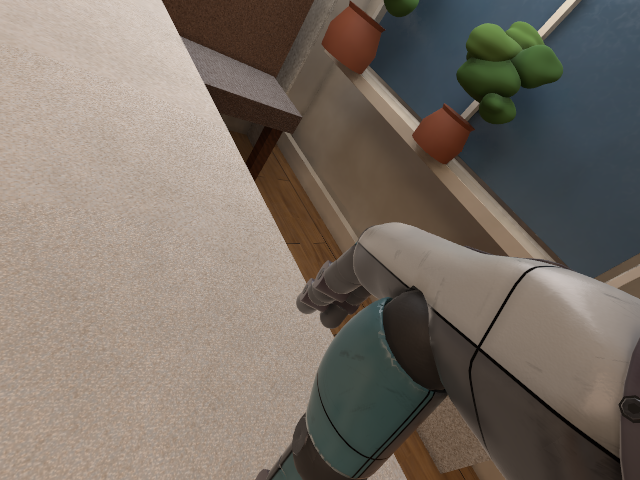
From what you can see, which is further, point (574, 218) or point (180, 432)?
point (574, 218)

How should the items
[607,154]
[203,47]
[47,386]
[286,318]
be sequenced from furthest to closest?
[203,47] → [607,154] → [286,318] → [47,386]

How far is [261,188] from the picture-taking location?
2.161 metres

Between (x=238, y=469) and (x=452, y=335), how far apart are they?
15.10 inches

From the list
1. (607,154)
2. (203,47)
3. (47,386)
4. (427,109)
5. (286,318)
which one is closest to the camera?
(47,386)

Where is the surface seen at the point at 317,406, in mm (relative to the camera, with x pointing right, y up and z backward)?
(-1, -56, -105)

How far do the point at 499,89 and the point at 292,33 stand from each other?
1321 millimetres

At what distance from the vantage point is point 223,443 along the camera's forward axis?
361mm

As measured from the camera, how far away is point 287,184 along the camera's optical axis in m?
2.388

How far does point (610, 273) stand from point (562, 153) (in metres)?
0.556

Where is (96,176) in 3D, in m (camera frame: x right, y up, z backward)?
(-0.363, 0.103, -0.505)

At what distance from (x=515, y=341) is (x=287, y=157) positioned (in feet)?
8.765

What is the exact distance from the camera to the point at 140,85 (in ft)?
2.437

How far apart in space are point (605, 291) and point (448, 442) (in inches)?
67.42

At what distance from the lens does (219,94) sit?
4.876 feet

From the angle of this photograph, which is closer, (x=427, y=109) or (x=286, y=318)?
(x=286, y=318)

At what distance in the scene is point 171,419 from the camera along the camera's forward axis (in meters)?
0.349

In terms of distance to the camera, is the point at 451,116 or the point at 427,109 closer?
the point at 451,116

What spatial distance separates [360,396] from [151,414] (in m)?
0.349

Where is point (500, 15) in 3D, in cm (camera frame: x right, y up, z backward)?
(76.9, 95.6, -132.5)

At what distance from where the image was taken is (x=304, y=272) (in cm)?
184.0

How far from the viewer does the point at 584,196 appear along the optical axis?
113.6cm

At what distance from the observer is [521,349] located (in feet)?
0.213
